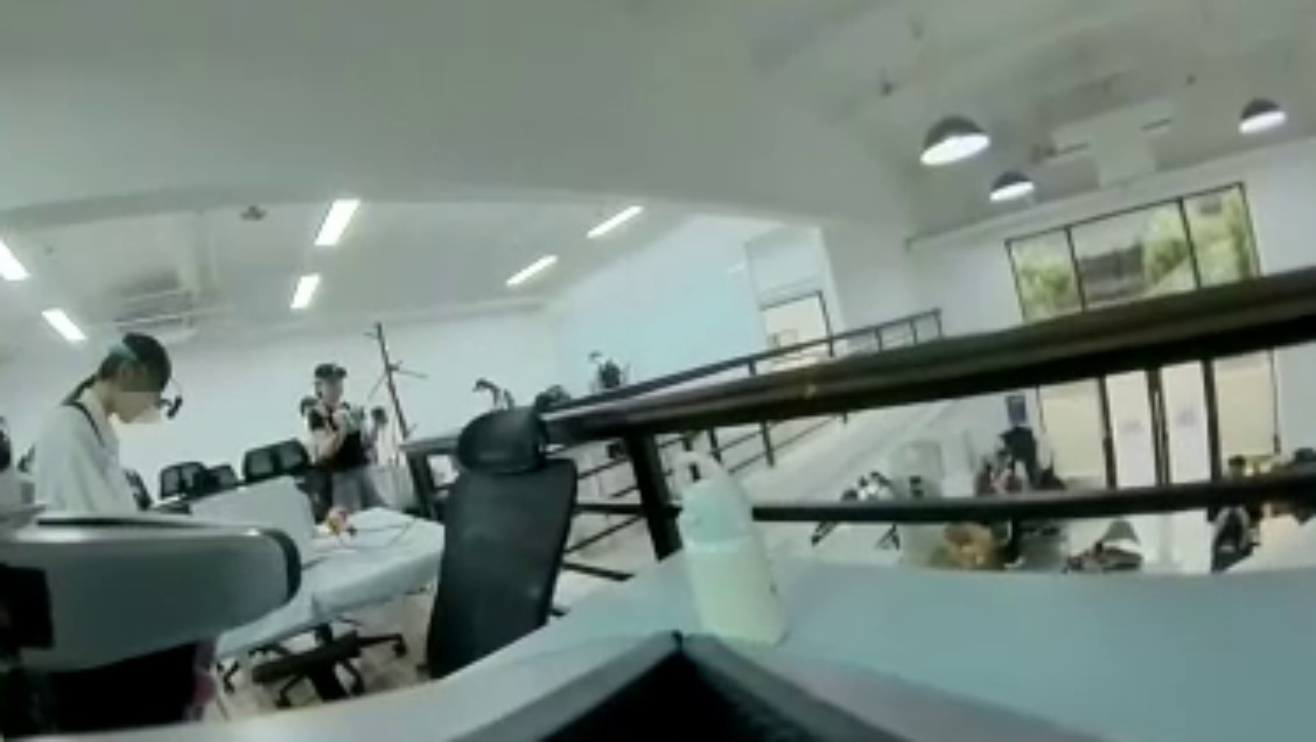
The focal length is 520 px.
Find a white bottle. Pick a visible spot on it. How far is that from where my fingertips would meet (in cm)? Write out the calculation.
Where the fingertips would meet: pixel (658, 616), depth ~ 10.7 cm
White bottle: pixel (726, 565), depth ~ 49.1 cm
Ahead = object depth - fingertip depth = 49.1 - 10.7 = 38.4 cm
Right of the fingertips ~ 4.1 cm
Down from the fingertips ~ 13.7 cm
Straight-line distance = sqrt(ahead**2 + right**2 + down**2) = sqrt(38.4**2 + 4.1**2 + 13.7**2) = 41.0 cm
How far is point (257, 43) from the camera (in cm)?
161.9
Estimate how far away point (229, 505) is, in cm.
110.5
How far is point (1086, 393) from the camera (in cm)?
550.8
